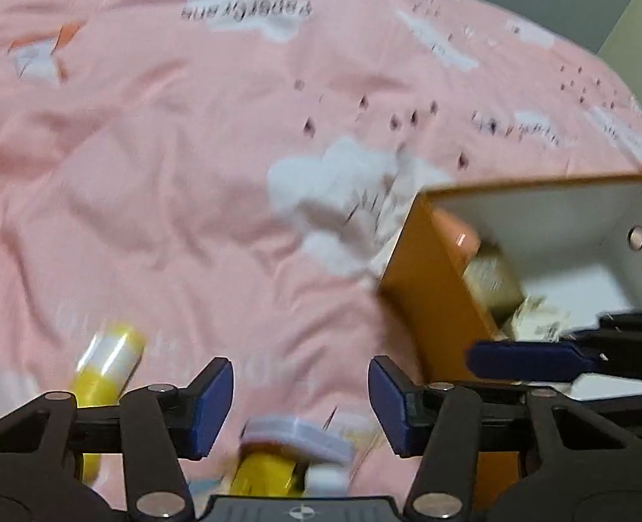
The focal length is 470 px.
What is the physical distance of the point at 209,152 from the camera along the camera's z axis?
0.33m

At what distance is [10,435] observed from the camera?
0.07 meters

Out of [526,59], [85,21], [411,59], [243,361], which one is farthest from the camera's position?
[526,59]

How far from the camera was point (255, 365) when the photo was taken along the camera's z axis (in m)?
0.27

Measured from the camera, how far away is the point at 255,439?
0.734 ft

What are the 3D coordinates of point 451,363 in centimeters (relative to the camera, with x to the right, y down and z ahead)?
(8.4, 6.6, 29.3)

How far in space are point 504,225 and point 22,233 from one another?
0.35 metres

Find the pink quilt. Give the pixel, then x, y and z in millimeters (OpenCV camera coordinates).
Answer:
[108, 118], at (-162, -110, 324)

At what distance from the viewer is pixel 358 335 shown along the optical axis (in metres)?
0.32

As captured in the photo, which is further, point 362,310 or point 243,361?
point 362,310

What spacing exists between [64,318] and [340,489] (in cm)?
17.9

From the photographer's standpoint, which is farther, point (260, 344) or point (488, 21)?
point (488, 21)

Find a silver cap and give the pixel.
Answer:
(292, 436)

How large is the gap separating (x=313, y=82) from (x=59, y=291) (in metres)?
0.38

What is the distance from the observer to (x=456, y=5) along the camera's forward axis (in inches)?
40.51

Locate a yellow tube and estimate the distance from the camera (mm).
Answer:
(107, 361), 215 mm

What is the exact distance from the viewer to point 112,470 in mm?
203

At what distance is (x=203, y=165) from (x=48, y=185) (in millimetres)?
111

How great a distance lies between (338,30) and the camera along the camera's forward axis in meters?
0.55

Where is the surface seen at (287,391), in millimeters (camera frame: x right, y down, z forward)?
(-20, 78, 272)

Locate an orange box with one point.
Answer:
[432,289]
